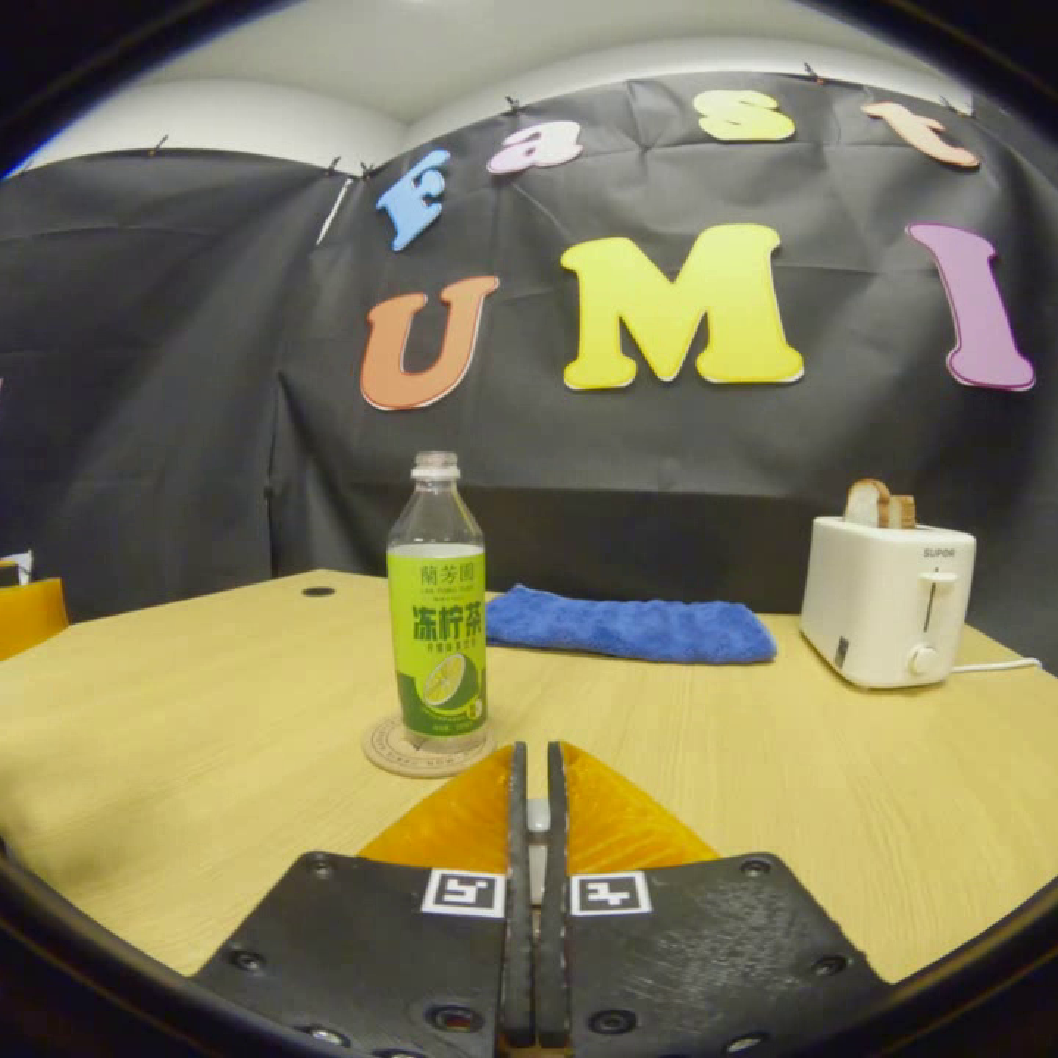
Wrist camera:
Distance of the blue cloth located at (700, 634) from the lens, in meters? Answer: 0.481
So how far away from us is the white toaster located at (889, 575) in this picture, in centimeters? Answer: 31.6
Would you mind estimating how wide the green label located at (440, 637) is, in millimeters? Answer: 52
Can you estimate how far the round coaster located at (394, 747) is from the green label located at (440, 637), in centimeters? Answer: 10.0
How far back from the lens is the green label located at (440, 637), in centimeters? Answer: 24.5
